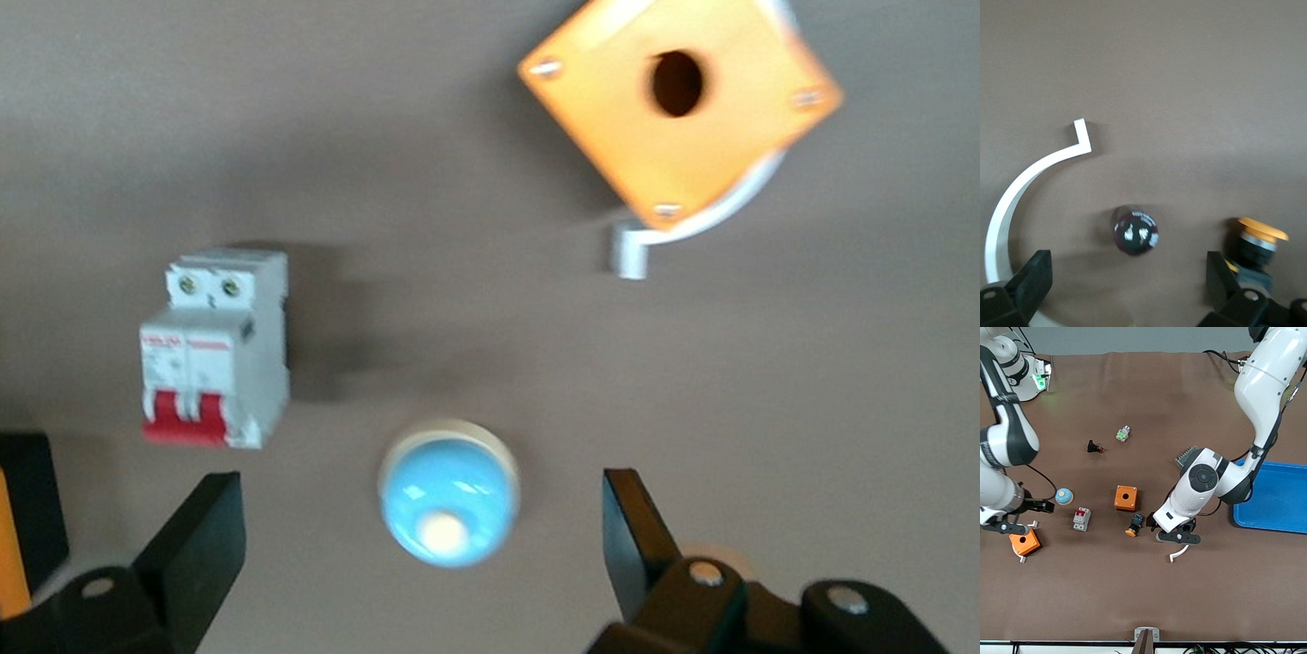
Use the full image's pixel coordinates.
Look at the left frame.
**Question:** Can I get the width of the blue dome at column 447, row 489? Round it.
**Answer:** 6 cm.

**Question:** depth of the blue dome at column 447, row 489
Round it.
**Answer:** 29 cm.

